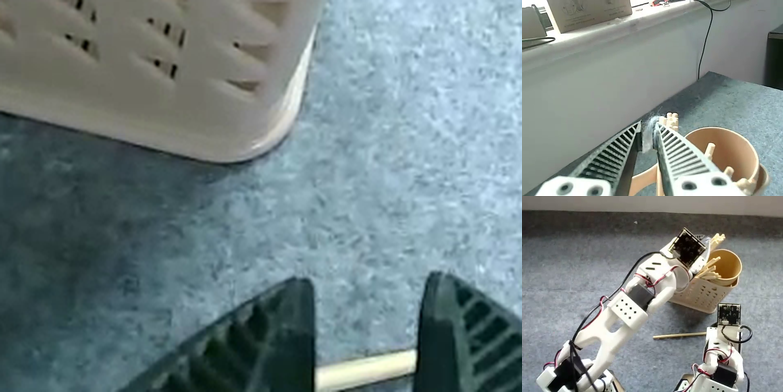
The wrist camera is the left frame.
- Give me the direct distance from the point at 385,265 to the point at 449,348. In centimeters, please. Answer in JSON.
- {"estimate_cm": 8.7}
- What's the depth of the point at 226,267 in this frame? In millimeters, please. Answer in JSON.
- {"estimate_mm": 198}
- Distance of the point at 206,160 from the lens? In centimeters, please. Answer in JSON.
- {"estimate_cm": 20.2}
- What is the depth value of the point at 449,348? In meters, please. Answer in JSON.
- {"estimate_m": 0.115}
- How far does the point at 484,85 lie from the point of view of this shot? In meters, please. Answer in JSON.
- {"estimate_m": 0.221}
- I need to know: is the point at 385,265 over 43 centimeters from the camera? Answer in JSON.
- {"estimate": false}
